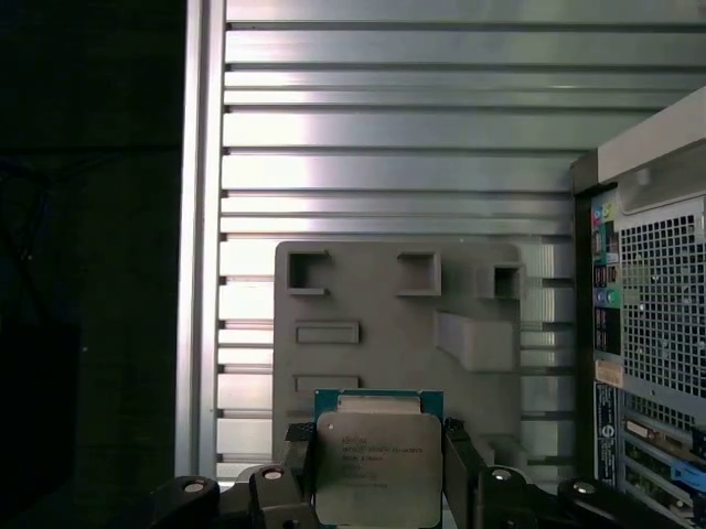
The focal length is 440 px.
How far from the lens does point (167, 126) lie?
4.121 feet

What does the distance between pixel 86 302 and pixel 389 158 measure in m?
1.164

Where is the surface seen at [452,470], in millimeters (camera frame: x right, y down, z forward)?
(32, 63, 136)

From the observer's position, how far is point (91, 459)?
1.209 m

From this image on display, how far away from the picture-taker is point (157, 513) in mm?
93

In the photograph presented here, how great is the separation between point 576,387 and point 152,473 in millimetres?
1210

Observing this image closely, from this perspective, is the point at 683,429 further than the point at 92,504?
No

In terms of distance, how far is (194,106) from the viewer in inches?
15.92

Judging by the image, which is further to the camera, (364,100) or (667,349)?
(364,100)

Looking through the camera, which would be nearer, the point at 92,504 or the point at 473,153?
the point at 473,153

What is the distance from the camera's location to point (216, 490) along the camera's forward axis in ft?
0.347

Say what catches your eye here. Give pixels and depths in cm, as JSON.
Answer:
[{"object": "cpu", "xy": [377, 464], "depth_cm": 14.7}, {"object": "grey holder block", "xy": [364, 299], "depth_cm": 38.9}]

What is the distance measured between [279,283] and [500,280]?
7.59 inches

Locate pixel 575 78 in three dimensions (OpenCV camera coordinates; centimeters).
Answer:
(20.8, -17.7, 40.2)

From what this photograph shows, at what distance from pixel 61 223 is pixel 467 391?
129.6 centimetres

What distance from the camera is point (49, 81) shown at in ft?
4.147

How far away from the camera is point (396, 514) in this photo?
0.146 m

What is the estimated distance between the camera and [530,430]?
1.272 feet
